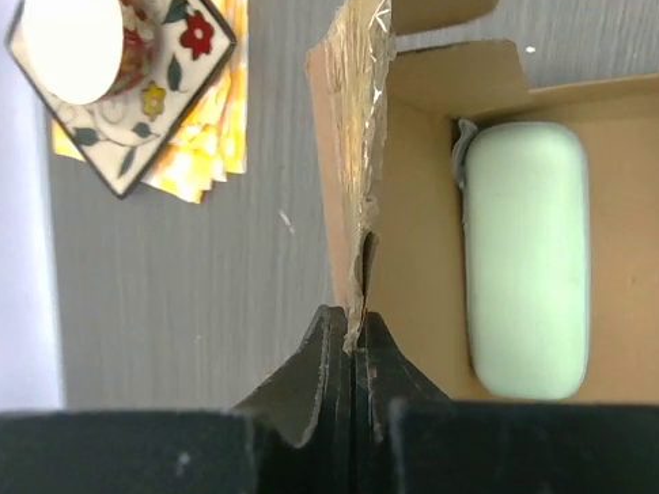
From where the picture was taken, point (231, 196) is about 20 inches away.
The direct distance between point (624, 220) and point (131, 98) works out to 17 inches.
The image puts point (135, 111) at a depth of 20 inches.
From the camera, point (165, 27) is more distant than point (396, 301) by 8 inches.
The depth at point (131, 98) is 20 inches.
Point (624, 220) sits 13 inches from the camera.
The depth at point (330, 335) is 5 inches.
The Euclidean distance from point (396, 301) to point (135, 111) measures 14 inches.
